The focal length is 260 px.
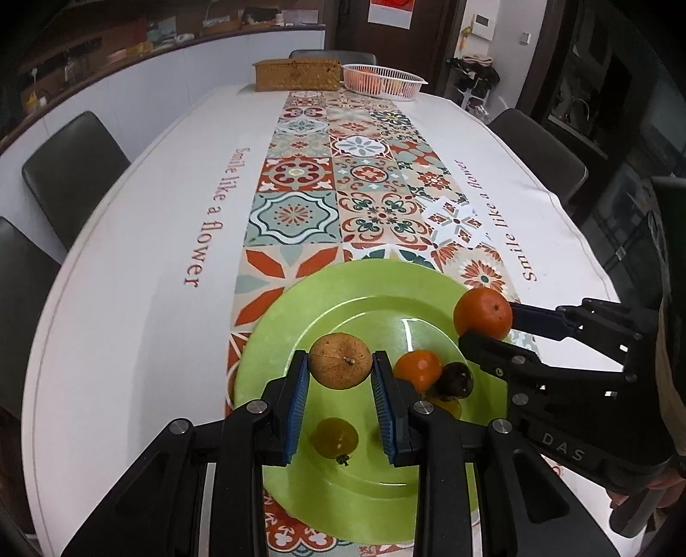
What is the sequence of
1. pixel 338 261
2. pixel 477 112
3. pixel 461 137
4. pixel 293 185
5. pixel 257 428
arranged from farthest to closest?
pixel 477 112
pixel 461 137
pixel 293 185
pixel 338 261
pixel 257 428

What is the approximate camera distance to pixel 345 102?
550mm

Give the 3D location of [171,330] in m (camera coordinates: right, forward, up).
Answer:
(-0.147, 0.194, -0.034)

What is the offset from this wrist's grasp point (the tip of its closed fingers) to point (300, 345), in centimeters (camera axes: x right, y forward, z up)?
(-2.8, 5.6, -0.5)

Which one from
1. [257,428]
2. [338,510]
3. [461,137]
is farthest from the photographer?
[461,137]

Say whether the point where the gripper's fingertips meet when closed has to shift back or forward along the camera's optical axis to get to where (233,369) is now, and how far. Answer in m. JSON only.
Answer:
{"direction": "forward", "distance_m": 0.053}

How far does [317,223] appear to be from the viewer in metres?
0.276

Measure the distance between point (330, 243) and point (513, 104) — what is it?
1911 mm

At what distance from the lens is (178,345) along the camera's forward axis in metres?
0.188

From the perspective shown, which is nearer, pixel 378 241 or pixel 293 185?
pixel 378 241

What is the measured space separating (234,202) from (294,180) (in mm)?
84

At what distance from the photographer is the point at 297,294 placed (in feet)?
0.655

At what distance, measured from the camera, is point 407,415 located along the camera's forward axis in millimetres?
75

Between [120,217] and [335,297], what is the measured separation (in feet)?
1.107

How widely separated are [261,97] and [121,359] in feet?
2.349

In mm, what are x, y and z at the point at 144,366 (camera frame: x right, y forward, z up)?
(-166, 172, -64)

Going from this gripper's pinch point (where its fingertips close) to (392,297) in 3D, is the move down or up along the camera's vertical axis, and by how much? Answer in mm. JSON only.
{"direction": "up", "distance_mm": 30}

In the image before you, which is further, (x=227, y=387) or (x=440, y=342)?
(x=440, y=342)

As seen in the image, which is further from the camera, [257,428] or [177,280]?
[177,280]

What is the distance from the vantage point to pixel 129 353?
176 mm

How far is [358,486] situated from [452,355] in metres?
0.124

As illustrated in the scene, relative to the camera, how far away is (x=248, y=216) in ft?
0.904

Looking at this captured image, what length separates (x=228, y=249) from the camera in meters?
0.247

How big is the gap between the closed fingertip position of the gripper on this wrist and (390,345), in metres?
0.079

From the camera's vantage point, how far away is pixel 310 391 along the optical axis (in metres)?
0.174

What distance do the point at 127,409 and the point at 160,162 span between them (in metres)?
0.416

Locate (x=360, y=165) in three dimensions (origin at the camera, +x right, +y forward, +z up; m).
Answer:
(0.030, 0.354, 0.184)
